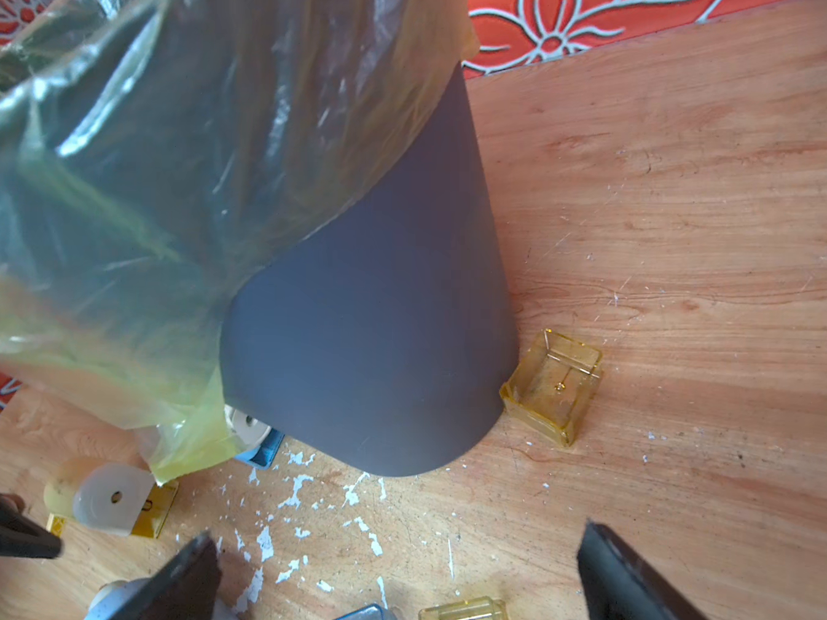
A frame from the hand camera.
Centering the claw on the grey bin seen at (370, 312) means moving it 13 millimeters to the left and 14 millimeters up.
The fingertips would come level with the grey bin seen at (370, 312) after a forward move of 87 millimeters.
